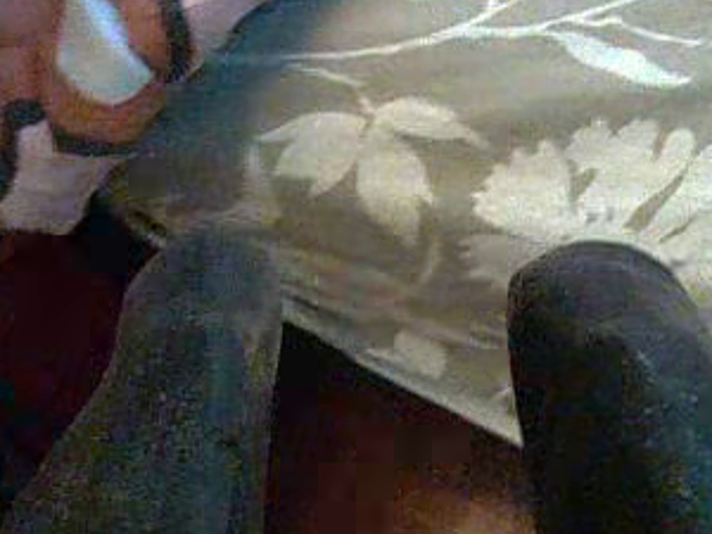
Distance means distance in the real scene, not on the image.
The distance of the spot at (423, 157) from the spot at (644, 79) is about 0.082 metres.
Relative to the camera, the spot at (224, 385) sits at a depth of 0.071 metres.
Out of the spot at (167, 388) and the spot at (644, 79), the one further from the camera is the spot at (644, 79).
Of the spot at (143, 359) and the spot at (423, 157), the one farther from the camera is the spot at (423, 157).
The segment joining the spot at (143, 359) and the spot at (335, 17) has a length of 0.300 metres.
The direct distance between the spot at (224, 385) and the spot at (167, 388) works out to 0.004 metres.
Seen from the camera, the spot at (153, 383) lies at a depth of 0.070 metres.
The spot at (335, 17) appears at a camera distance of 0.356 metres.
